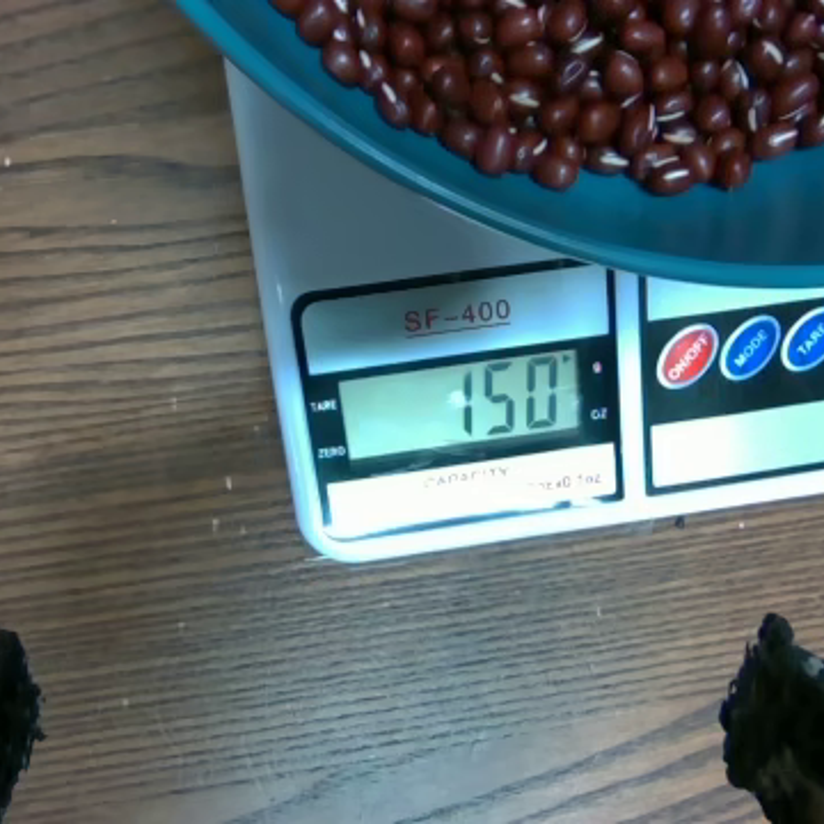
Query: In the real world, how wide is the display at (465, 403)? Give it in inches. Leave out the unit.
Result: 0.7
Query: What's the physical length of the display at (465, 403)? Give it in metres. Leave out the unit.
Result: 0.052
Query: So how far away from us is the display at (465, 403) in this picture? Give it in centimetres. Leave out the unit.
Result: 16.2
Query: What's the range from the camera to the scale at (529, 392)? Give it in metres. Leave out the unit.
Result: 0.163
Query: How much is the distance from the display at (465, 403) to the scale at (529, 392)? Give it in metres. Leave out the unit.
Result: 0.014
